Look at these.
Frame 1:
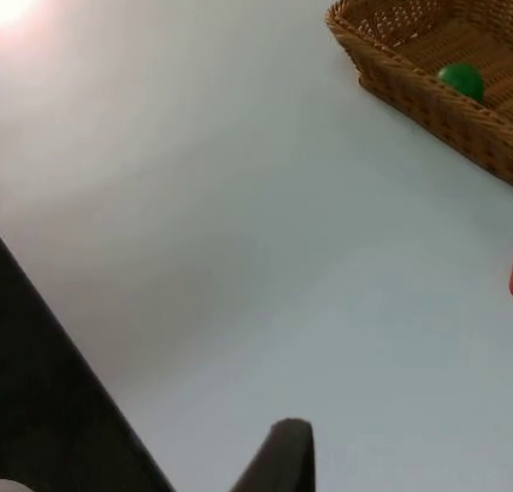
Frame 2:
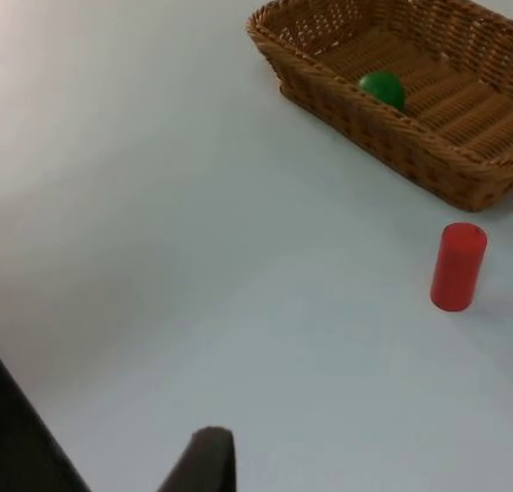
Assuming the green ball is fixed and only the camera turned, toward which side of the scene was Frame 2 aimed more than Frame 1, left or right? right
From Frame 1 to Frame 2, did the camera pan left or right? right
